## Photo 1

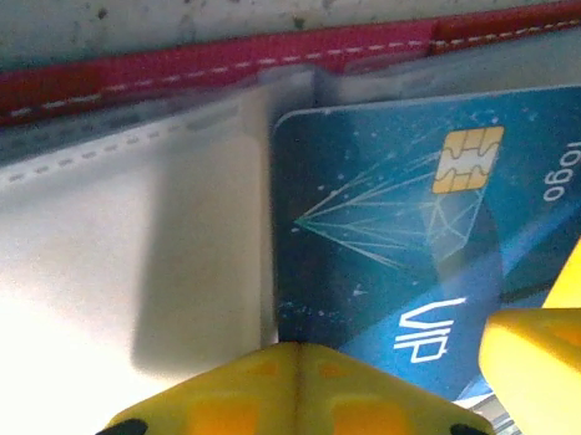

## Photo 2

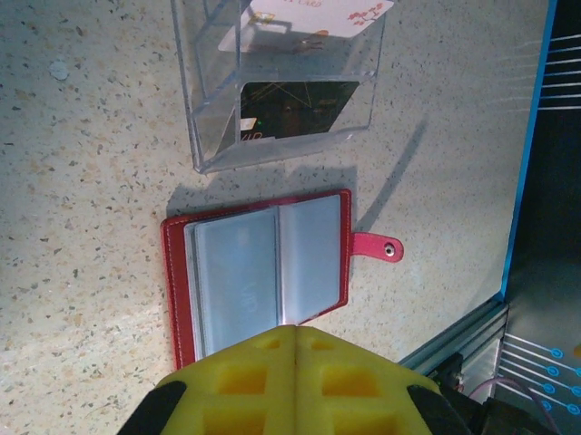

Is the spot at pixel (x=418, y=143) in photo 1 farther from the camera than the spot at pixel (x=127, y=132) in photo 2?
nope
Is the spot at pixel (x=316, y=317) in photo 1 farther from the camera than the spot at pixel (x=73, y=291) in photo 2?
nope
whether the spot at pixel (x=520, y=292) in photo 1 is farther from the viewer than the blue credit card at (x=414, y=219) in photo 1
yep
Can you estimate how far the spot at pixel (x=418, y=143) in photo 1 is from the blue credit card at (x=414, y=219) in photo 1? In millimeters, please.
14 millimeters
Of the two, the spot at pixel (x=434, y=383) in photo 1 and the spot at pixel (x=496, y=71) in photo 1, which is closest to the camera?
the spot at pixel (x=496, y=71) in photo 1
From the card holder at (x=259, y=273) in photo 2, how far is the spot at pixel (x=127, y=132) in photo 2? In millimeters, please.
117 millimeters
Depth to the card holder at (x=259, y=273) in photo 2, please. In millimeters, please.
237 millimeters
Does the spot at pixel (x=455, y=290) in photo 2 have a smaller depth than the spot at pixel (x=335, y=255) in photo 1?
nope
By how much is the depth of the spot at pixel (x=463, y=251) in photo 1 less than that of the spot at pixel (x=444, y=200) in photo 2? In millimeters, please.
339 millimeters
